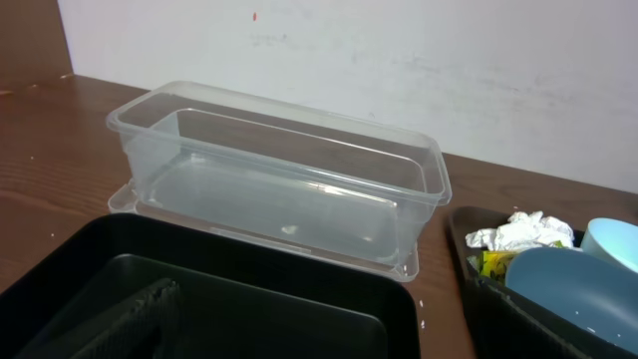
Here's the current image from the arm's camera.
For the jaws to point directly at the black tray at column 277, row 304, the camera frame direction is down.
With respect to the gripper tips, the lateral displacement of the black tray at column 277, row 304 is 1.4 in to the left.
Counting only the direction the gripper points, the black tray at column 277, row 304 is ahead of the jaw tips by 5.2 in.
To center on the light-blue bowl at column 610, row 239, the arm must translate right.
